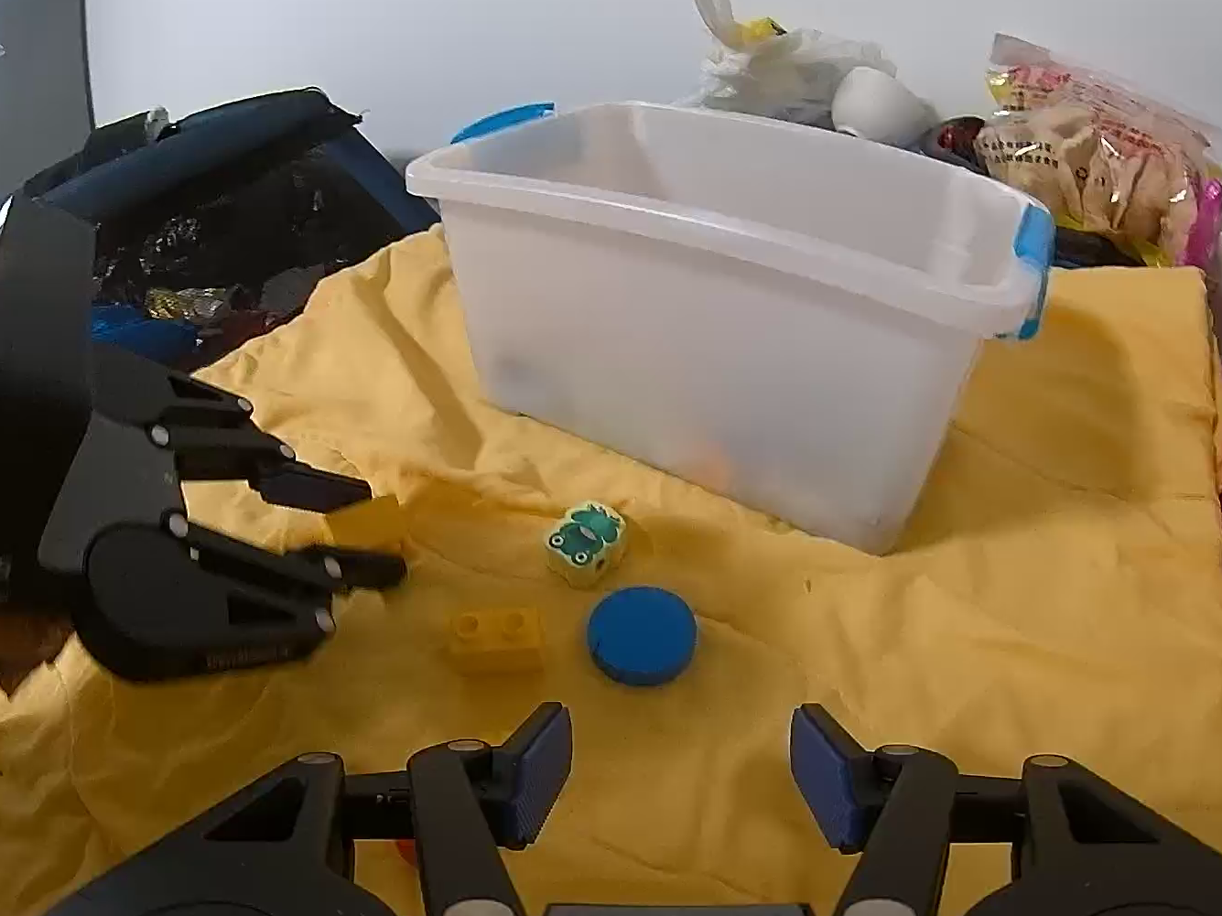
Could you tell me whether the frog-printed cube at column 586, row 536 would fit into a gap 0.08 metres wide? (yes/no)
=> Yes.
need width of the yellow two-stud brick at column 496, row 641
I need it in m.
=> roughly 0.022 metres
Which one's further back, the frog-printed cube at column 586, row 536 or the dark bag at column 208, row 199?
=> The dark bag, by depth.
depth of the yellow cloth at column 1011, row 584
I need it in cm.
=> About 27.4 centimetres.
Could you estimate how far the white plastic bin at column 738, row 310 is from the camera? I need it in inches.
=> Approximately 9.0 inches.
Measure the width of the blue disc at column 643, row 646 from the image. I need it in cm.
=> Somewhere near 3.9 centimetres.
